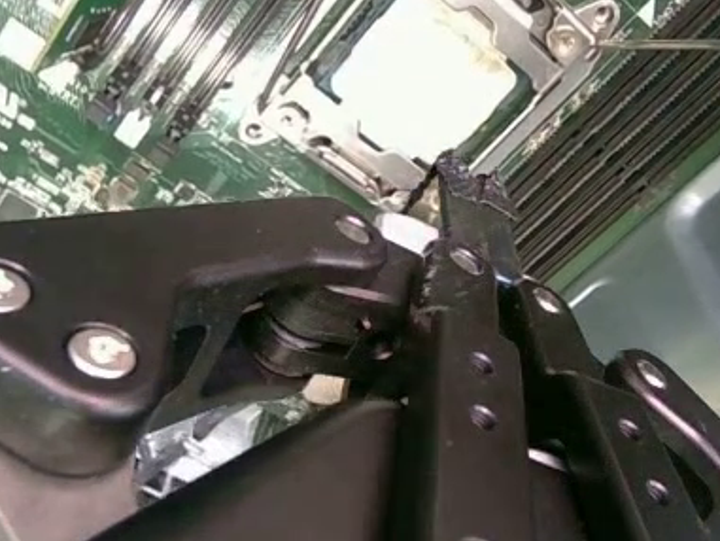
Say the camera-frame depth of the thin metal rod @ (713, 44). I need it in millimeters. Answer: Looks like 208 mm.
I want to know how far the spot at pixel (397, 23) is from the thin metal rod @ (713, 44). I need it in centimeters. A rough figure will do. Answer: 9 cm
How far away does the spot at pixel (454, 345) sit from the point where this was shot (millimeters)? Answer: Close to 93 mm.
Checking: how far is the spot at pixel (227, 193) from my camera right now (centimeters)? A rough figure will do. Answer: Somewhere near 25 cm.
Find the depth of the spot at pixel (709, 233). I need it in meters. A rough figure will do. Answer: It's 0.23 m away.
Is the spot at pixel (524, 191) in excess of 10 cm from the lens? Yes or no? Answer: Yes.
